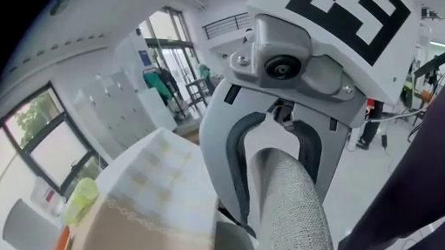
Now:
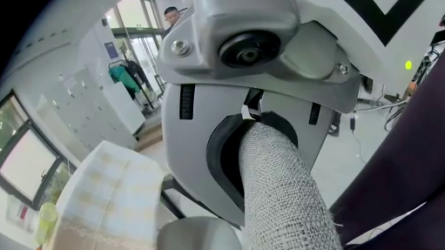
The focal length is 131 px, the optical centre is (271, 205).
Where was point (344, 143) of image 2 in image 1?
[375, 158]
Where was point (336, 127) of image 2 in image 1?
[365, 142]
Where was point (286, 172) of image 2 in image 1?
moved
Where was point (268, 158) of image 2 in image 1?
moved
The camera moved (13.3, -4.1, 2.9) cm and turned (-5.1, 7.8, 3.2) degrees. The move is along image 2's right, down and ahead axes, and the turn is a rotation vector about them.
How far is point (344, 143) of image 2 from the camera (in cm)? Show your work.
Same point in image 1: (375, 158)
Lens distortion: too large to triangulate
Depth by eye: about 116.8 cm
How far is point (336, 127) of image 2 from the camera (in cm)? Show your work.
Same point in image 1: (365, 142)
Lens distortion: too large to triangulate
Depth by eye: about 106.9 cm
